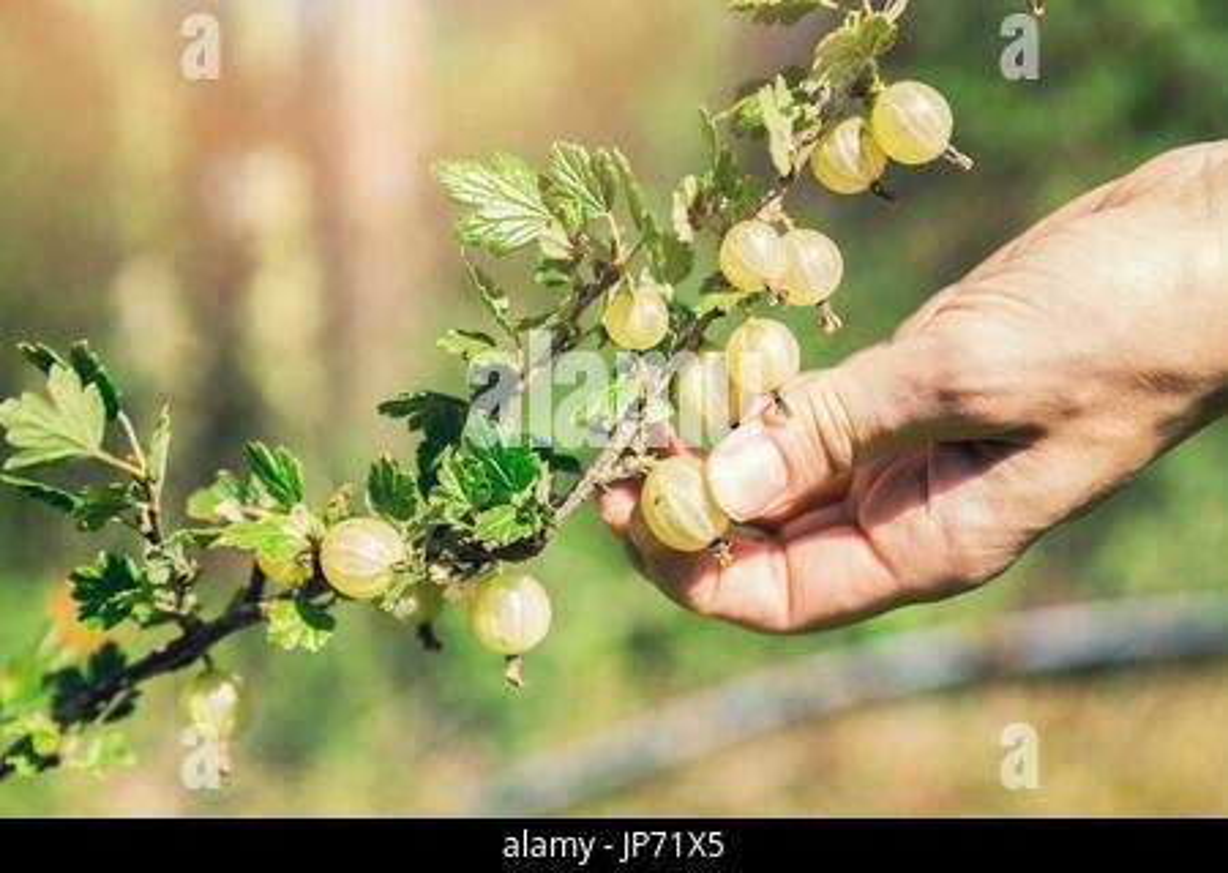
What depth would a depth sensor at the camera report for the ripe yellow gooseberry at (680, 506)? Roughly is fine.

approx. 282 mm

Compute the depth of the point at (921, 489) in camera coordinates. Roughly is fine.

approx. 368 mm

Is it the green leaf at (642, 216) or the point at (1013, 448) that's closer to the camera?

the green leaf at (642, 216)

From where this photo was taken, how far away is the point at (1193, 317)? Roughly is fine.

approx. 335 mm

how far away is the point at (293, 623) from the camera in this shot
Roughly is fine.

approx. 261 mm

